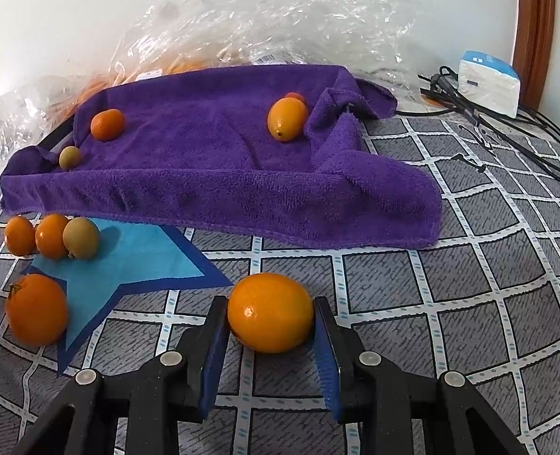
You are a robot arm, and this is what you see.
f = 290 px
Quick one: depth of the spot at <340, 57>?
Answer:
12.9 in
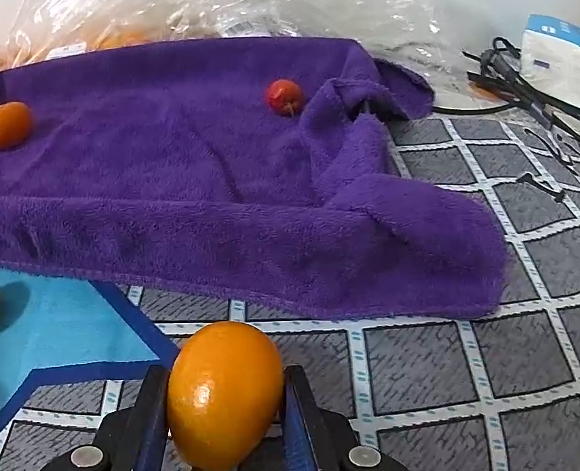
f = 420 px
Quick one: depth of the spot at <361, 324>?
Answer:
5.8 in
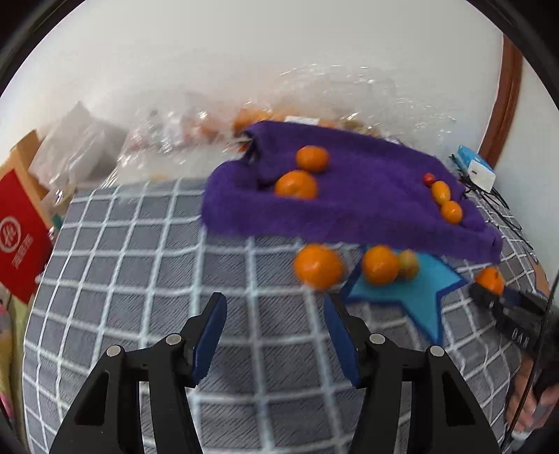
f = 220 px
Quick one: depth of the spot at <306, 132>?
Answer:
11.9 in
